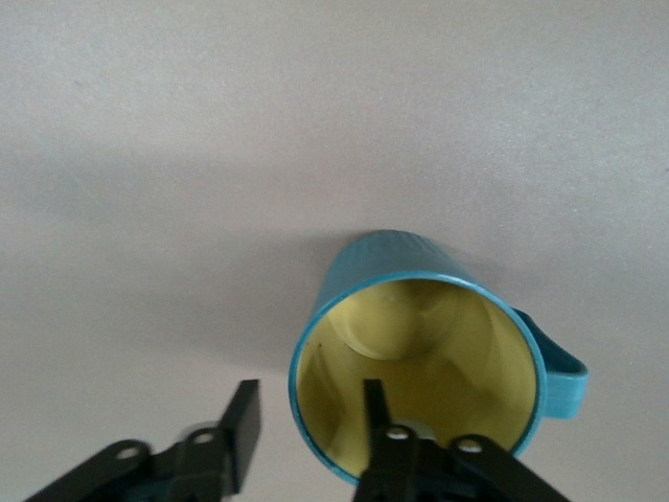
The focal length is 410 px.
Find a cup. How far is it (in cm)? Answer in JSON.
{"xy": [465, 365], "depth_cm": 18.4}
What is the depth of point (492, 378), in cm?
16.3
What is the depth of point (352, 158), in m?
0.21
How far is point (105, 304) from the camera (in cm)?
23.2
